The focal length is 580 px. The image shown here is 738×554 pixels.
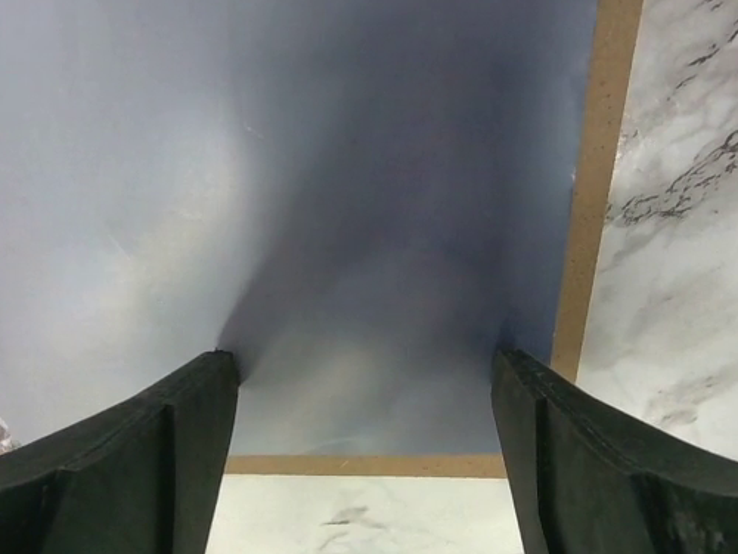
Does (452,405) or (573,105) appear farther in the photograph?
(452,405)

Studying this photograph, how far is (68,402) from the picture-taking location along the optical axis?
167 mm

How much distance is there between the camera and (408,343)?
5.99 inches

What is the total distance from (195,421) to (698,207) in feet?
0.40

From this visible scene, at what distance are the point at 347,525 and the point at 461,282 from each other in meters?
0.09

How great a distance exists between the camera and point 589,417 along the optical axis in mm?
95

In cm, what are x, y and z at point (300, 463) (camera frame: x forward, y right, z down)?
(17.0, -2.0, 5.5)

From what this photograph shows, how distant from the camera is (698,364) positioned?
0.489ft

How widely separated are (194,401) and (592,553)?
80 millimetres

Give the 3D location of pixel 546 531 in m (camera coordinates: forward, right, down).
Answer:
(0.106, 0.033, 0.048)

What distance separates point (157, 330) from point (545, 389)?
10.1 centimetres

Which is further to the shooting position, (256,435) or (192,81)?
(256,435)

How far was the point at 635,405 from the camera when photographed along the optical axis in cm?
15.5

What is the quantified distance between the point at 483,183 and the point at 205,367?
76 millimetres

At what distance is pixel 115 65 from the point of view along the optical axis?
0.421 ft

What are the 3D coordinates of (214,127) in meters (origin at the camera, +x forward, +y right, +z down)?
(0.133, -0.035, -0.034)

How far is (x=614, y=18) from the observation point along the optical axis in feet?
0.39

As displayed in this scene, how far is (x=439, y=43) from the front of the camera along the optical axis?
0.12 metres

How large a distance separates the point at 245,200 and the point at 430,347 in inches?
2.36

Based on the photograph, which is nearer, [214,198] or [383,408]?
[214,198]

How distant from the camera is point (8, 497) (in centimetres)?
6.3
